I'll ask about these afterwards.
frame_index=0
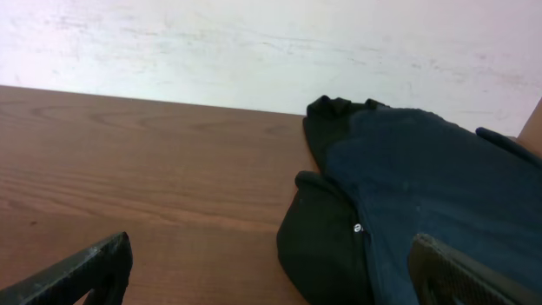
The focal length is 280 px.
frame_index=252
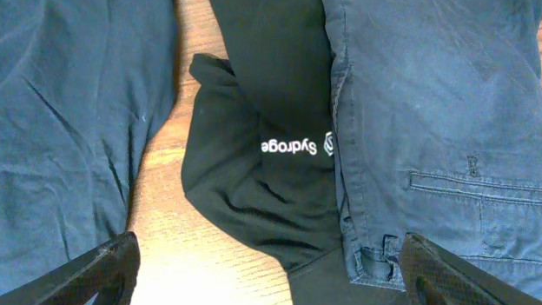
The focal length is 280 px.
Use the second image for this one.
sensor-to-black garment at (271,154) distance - 25.9 centimeters
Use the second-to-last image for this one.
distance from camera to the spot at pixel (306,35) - 53.9 centimeters
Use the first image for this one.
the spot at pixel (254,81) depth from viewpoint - 58.7 centimeters
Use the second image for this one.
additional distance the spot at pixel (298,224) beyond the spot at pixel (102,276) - 18.9 centimeters
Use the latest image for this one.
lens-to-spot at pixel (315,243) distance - 25.8 centimeters
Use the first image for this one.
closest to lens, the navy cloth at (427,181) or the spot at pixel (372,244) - the spot at pixel (372,244)
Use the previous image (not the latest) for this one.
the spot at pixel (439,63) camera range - 55.7 centimeters
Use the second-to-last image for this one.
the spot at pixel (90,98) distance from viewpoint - 59.0 centimeters
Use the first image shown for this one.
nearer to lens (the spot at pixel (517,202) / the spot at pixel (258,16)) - the spot at pixel (517,202)
